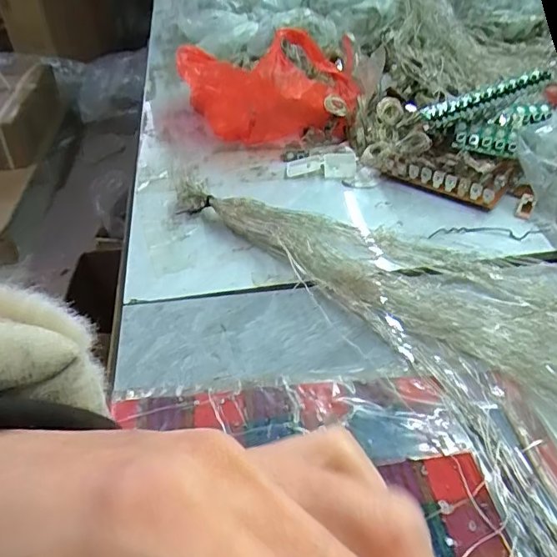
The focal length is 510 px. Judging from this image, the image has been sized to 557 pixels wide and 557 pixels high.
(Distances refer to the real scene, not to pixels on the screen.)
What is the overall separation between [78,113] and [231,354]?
8.087 feet

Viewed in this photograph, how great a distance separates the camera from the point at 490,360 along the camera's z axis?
0.262 metres

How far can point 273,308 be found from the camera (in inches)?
11.72

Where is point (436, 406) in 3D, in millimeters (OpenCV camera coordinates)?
(75, 61, 240)

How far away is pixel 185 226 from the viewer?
356 mm

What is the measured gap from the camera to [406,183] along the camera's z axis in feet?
1.252

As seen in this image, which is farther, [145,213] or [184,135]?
[184,135]

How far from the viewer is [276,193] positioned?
1.283 ft

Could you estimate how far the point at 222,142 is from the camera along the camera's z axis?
0.441m

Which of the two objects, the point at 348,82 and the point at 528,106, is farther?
the point at 348,82

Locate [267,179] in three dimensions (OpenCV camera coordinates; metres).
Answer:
(-0.009, -0.078, 0.402)

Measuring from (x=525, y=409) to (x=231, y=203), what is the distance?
217mm

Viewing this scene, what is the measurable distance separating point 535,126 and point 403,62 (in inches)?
6.04

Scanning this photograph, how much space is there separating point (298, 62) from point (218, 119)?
0.082 meters

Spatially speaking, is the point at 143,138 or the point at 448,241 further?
the point at 143,138

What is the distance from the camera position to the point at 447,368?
257mm

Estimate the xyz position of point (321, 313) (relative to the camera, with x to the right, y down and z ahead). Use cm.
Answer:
(2.5, 2.0, 29.2)

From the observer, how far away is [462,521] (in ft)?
0.662

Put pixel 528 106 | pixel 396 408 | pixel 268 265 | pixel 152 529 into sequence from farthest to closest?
pixel 528 106, pixel 268 265, pixel 396 408, pixel 152 529

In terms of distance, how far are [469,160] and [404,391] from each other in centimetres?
19.5

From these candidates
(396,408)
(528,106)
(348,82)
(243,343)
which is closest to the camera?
(396,408)

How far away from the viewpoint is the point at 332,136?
0.436 m

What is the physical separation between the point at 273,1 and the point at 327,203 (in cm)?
35.0
